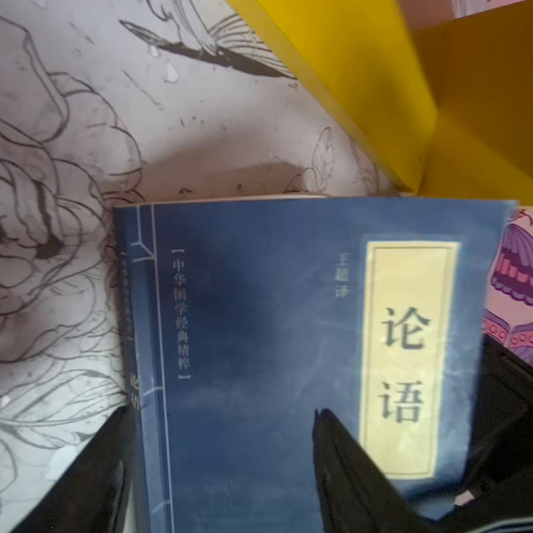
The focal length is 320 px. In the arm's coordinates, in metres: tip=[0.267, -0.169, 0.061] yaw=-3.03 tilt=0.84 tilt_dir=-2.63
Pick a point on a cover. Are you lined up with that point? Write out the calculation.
Cover: at (254, 335)
Spot straight below the gripper: (168, 393)
Gap right in the picture ≈ 0.021 m
Gap up in the picture ≈ 0.019 m
Picture right, in the arm's axes = (cos(yaw), sin(yaw)) = (cos(-3.03), sin(-3.03)) = (-0.994, -0.111)
Picture up, in the arm's axes = (-sin(yaw), cos(yaw)) = (0.111, -0.994)
Move = gap right * picture right + gap up * picture up = 0.021 * (-0.994, -0.111) + 0.019 * (0.111, -0.994) = (-0.019, -0.021) m
New position = tip + move = (0.267, -0.169) + (-0.019, -0.021) = (0.248, -0.190) m
Distance to move = sqrt((-0.019)^2 + (-0.021)^2) = 0.028 m
Lined up (within 0.02 m)? 0.028 >= 0.02, so no
